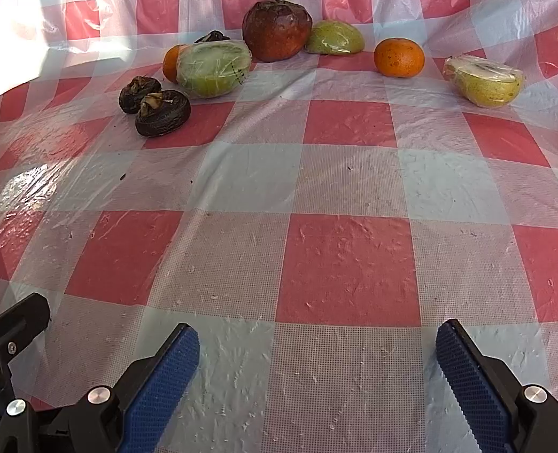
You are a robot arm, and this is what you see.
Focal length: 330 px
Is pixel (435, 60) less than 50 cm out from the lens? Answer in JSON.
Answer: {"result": true}
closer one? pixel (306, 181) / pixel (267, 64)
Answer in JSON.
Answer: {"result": "pixel (306, 181)"}
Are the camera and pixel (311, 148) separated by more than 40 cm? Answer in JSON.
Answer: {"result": false}
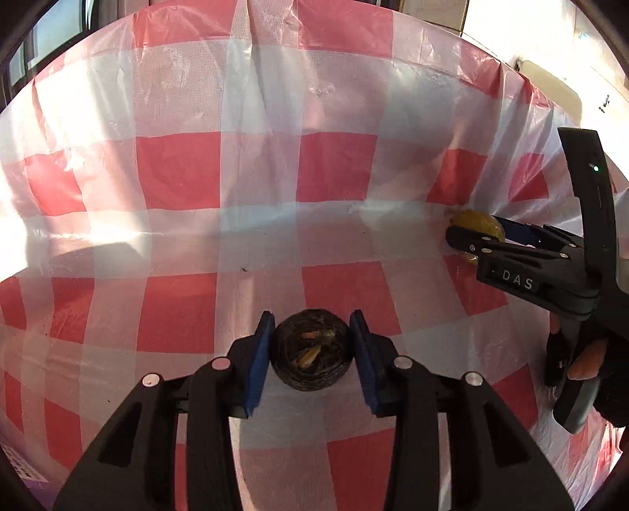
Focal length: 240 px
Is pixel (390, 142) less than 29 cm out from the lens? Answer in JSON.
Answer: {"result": true}
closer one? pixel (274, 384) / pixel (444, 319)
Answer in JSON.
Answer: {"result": "pixel (274, 384)"}
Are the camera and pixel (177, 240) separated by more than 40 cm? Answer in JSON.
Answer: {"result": false}
